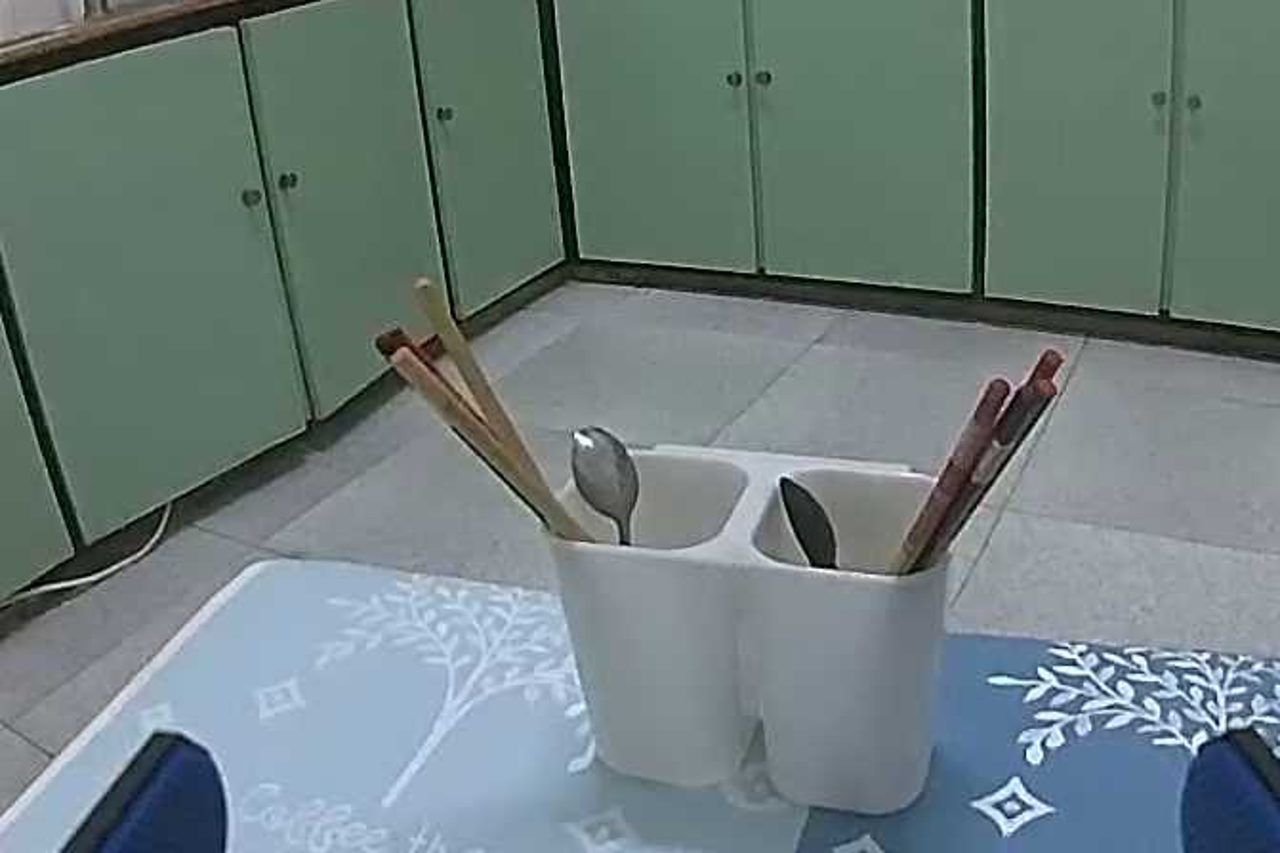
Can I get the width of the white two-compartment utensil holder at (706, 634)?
14.3 cm.
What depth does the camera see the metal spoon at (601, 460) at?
47.2 cm.
